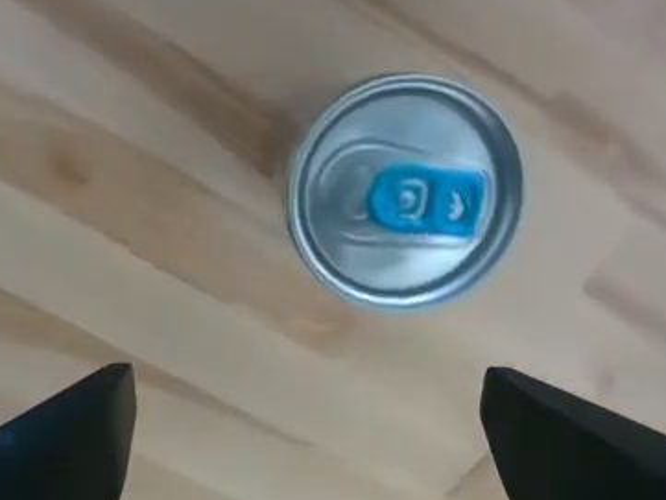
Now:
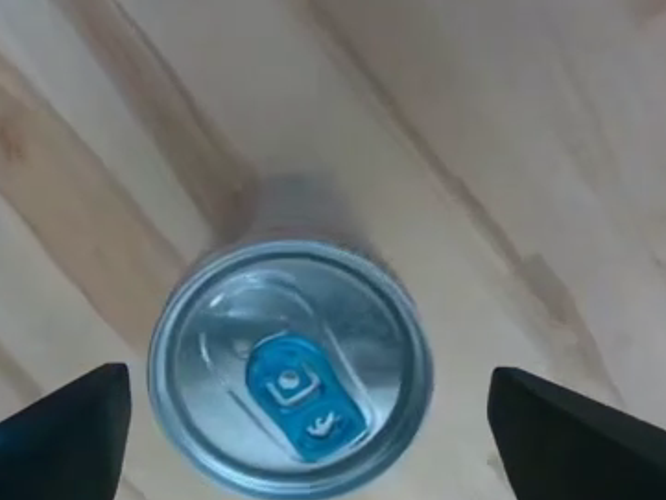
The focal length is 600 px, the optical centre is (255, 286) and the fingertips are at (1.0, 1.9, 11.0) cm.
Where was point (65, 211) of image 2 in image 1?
[140, 212]
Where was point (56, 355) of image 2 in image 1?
[183, 345]
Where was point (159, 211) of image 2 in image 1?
[217, 178]
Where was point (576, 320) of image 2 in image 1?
[615, 132]
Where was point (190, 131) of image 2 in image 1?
[218, 98]
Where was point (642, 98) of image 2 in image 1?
out of view
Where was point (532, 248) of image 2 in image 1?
[554, 86]
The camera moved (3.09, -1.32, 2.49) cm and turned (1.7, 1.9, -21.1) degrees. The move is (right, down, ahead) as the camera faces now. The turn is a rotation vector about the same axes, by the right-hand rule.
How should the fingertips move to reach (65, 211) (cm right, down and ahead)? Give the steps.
Same point in image 1: (140, 212)
Lens distortion: small
Corrected for the turn = (140, 212) rotated by (-1.7, -1.9, 21.1) degrees = (151, 189)
Shift in x = 151 - 65 = 86 px
Pixels from centre = 151 - 255 = -104 px
Depth = (focal length · move right - pixels from centre · move ahead) / shift = (600 · 3.09 - (-104) · 2.49) / 86 = (1854 - (-258.96)) / 86 = 2112.96 / 86 = 24.6 cm
Right of the camera = (x - centre x) · depth / focal length = (65 - 255) · 24.6 / 600 = -7.8 cm
Down from the camera = (y - centre y) · depth / focal length = (211 - 286) · 24.6 / 600 = -3.1 cm
From the fingertips = (right, down, depth) - fingertips = (-7.8, -3.1, 24.6) - (1.0, 1.9, 11.0) = (-8.8, -5.0, 13.6) cm
Would closing now pinch that exact spot? no
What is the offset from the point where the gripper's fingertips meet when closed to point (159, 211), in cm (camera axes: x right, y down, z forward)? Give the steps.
Same point in image 1: (217, 178)
Lens distortion: small
Corrected for the turn = (217, 178) rotated by (-1.7, -1.9, 21.1) degrees = (236, 186)
Shift in x = 236 - 159 = 77 px
Pixels from centre = 236 - 255 = -19 px
Depth = (focal length · move right - pixels from centre · move ahead) / shift = (600 · 3.09 - (-19) · 2.49) / 77 = (1854 - (-47.31)) / 77 = 1901.31 / 77 = 24.7 cm
Right of the camera = (x - centre x) · depth / focal length = (159 - 255) · 24.7 / 600 = -4.0 cm
Down from the camera = (y - centre y) · depth / focal length = (211 - 286) · 24.7 / 600 = -3.1 cm
From the fingertips = (right, down, depth) - fingertips = (-4.0, -3.1, 24.7) - (1.0, 1.9, 11.0) = (-5.0, -5.0, 13.7) cm
Would closing now pinch that exact spot? no
